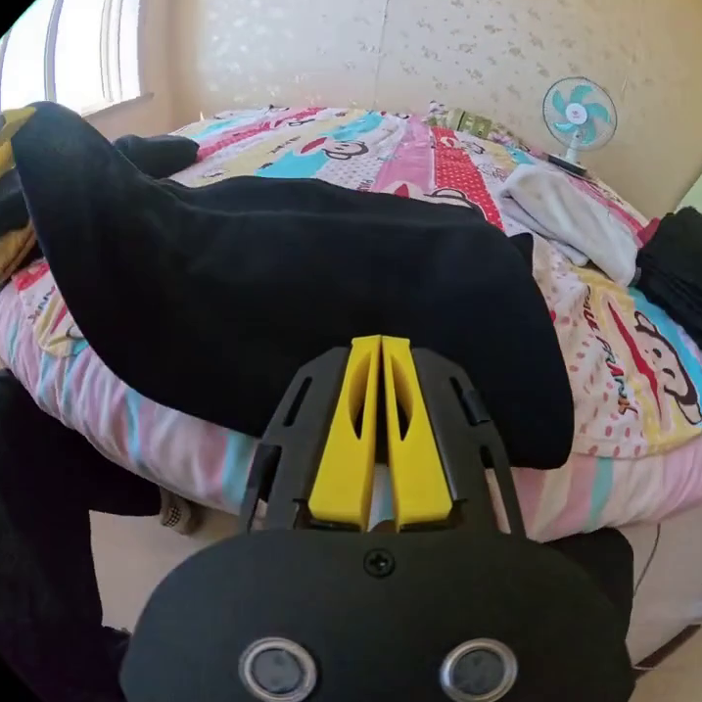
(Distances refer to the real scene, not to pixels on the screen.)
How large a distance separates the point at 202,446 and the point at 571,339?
309mm

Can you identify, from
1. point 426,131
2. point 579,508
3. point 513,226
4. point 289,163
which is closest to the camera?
point 579,508

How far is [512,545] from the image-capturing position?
0.138ft

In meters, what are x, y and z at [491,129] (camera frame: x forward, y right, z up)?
(0.921, 0.629, 1.040)

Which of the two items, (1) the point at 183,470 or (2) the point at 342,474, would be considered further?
(1) the point at 183,470

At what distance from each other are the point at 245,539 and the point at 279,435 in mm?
33

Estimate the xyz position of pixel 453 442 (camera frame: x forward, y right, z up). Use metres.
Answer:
(0.071, 0.029, -0.026)

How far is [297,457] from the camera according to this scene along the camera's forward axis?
71mm

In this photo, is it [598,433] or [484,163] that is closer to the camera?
[598,433]

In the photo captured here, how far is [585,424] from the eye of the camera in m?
0.145

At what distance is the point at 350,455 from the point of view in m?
0.071

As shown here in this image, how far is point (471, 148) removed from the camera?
2.545 feet

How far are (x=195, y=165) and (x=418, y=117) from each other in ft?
3.844

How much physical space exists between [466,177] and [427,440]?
0.626 meters

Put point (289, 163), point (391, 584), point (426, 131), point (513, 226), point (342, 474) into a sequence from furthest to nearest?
point (426, 131)
point (289, 163)
point (513, 226)
point (342, 474)
point (391, 584)

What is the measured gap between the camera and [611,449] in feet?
0.447

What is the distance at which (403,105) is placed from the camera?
108.3 centimetres

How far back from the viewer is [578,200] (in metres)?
0.365

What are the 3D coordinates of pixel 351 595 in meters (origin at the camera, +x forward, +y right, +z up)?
(0.039, -0.001, -0.045)

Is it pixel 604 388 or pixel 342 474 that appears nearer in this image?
pixel 342 474

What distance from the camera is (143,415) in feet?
0.545

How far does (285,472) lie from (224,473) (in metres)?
0.117

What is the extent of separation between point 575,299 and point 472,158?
66.2 cm
